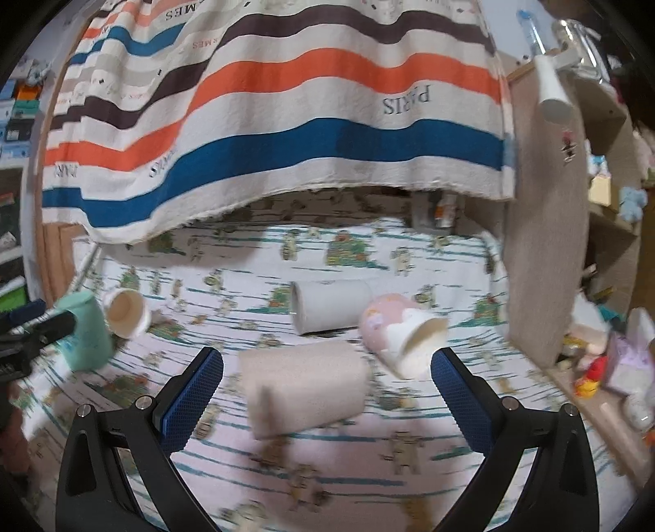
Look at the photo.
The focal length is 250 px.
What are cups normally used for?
Holding drinks

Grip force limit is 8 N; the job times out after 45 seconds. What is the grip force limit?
8 N

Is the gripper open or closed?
The gripper is open.

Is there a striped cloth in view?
Yes, there is.

Depth to the spot at pixel (192, 199), please.
0.328 meters.

